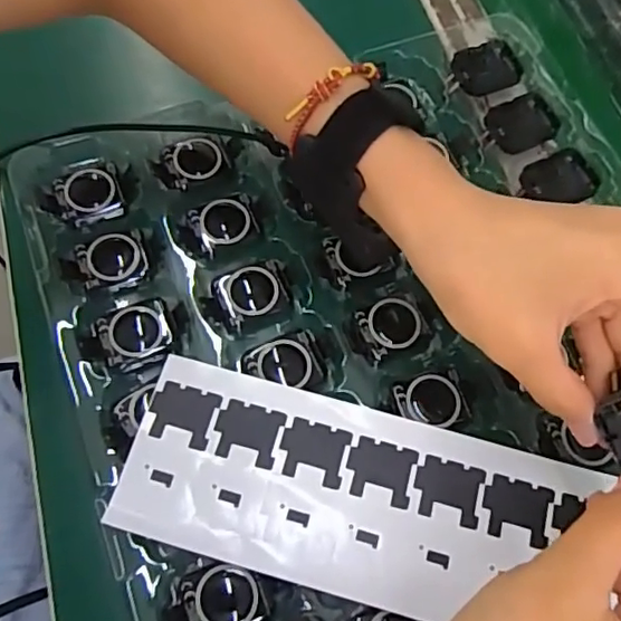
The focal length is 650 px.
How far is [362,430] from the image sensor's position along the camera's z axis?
314 millimetres

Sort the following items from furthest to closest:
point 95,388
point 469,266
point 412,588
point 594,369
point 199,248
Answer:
point 199,248 > point 95,388 > point 412,588 > point 594,369 > point 469,266

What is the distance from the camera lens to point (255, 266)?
0.360 meters

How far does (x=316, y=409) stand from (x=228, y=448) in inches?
1.83

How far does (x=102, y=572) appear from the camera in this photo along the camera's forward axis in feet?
0.941

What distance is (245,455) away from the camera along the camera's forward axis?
30.8 centimetres

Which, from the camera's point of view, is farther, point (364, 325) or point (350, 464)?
point (364, 325)

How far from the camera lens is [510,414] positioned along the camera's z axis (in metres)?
0.325

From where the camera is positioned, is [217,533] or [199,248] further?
[199,248]

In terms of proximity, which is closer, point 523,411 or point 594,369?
point 594,369

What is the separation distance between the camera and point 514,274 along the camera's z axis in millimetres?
230

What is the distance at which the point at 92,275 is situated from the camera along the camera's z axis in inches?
13.78

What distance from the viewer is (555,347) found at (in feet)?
0.766

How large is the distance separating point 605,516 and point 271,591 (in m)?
0.161

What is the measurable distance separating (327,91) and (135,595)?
0.232 meters

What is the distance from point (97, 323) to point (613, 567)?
259mm

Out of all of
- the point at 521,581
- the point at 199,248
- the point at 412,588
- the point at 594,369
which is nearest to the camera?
the point at 521,581

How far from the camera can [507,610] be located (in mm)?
205

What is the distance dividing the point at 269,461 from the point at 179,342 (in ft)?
0.274

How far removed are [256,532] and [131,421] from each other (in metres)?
0.081

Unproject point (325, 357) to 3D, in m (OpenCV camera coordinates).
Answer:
(0.008, 0.025, 0.344)

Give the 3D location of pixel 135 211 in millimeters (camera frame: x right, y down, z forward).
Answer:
(-97, -55, 359)

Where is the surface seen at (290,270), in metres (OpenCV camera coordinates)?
(-0.011, -0.022, 0.364)
